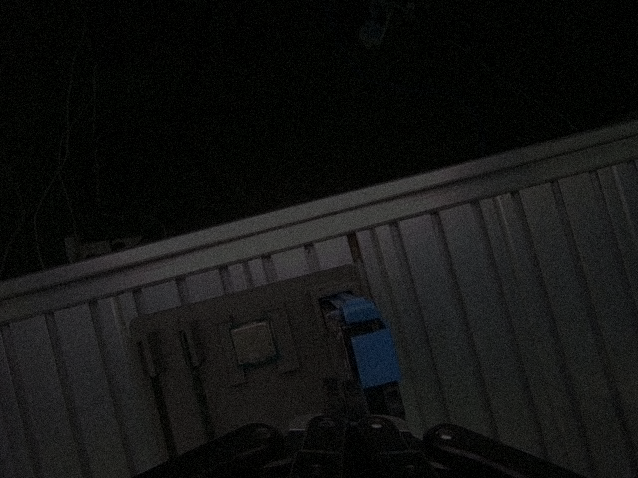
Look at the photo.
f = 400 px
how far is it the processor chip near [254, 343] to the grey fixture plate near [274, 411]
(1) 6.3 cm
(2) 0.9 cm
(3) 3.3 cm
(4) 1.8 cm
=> (1) 6.3 cm
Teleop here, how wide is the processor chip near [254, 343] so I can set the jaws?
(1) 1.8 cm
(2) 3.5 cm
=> (2) 3.5 cm
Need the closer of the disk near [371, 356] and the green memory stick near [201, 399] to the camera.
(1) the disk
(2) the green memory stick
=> (1) the disk
